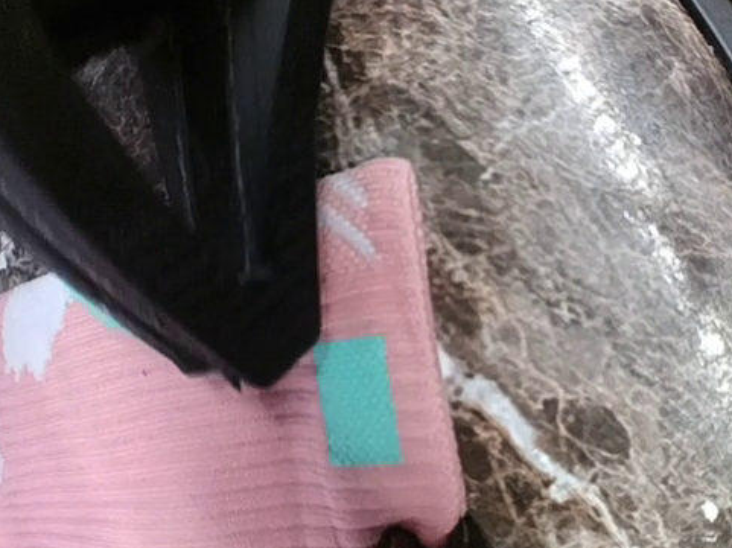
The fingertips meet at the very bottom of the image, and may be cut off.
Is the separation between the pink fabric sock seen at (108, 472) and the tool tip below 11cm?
Yes.
